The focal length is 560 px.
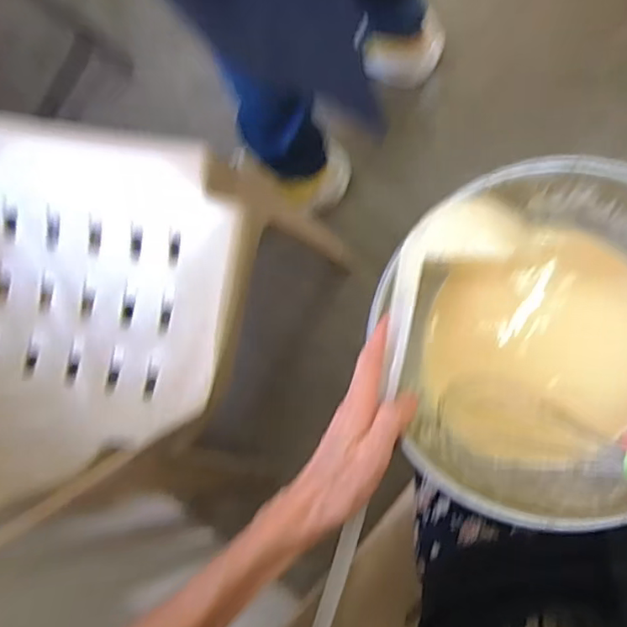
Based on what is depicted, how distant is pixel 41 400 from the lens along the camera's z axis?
0.703 m

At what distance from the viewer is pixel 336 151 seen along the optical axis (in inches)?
39.78

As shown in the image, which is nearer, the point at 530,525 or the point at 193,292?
the point at 530,525

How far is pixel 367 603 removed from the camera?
0.545 m

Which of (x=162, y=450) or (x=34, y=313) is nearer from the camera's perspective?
(x=162, y=450)

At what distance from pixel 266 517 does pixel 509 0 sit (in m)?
1.062

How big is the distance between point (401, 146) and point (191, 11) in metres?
0.479

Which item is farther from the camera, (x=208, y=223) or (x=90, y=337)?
(x=90, y=337)

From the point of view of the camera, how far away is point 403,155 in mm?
1050

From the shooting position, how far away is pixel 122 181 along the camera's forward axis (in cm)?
69.7

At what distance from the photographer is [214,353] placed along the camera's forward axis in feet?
2.015

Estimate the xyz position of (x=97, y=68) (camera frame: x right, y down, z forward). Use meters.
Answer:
(-0.403, -0.463, 1.244)

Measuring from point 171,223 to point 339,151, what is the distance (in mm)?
439

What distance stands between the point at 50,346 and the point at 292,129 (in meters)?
0.420

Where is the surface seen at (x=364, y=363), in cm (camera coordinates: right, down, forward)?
(3.5, 3.5, 37.0)

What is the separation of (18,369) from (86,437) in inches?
5.07

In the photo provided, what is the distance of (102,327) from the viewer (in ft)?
2.290

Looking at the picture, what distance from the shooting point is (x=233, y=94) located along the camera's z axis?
87.0cm

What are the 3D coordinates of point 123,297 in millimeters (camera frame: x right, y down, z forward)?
(-211, -12, 694)

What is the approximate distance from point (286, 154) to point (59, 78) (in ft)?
1.964

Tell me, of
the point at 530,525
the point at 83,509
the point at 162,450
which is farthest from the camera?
the point at 83,509

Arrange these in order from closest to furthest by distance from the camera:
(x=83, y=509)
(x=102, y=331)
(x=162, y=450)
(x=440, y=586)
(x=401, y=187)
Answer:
(x=440, y=586) < (x=162, y=450) < (x=102, y=331) < (x=83, y=509) < (x=401, y=187)

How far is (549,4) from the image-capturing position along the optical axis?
1.043m
